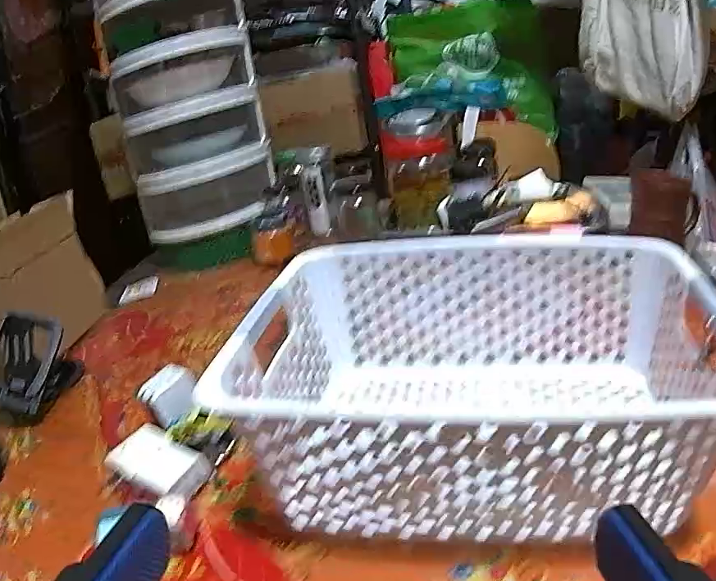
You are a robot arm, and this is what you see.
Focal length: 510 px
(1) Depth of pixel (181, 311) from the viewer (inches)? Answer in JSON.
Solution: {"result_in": 27.0}
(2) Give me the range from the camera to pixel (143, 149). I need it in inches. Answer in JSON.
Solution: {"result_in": 30.1}
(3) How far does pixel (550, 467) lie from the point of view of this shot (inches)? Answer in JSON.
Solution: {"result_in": 8.8}
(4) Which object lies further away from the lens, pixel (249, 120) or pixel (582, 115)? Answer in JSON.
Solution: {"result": "pixel (582, 115)"}
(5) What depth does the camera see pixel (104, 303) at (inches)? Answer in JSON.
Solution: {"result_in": 28.8}
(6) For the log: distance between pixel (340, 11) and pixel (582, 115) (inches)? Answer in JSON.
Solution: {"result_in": 25.5}
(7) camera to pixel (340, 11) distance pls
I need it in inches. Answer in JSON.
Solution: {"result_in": 42.6}
